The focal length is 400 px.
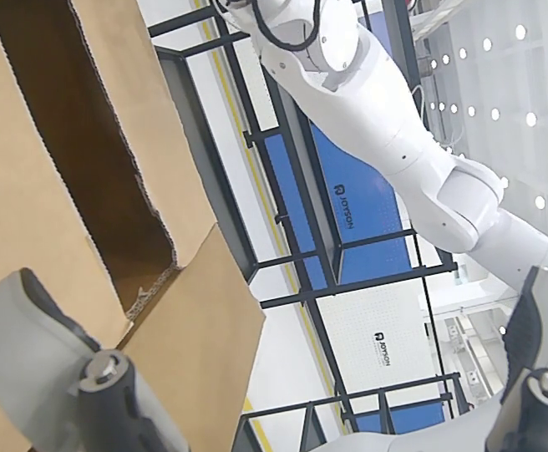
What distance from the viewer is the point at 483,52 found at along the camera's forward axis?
5.644 metres

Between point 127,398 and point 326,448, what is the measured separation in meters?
0.512

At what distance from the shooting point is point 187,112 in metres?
1.352

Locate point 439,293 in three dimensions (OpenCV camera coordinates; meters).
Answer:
(2.018, 0.822, 4.634)

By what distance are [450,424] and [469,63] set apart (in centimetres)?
665.1

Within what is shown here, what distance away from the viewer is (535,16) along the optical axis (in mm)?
4672

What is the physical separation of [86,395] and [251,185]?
316.9cm

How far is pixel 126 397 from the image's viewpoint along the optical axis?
78mm

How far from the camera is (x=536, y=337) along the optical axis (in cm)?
8.4

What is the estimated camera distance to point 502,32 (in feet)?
17.117

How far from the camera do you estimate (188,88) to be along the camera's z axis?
1.388m

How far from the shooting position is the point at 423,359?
3.288 meters

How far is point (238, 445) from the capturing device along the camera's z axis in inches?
68.02

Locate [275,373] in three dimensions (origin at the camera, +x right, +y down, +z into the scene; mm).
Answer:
(4, 935, 2516)

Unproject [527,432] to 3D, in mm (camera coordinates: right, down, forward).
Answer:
(44, 36, 61)
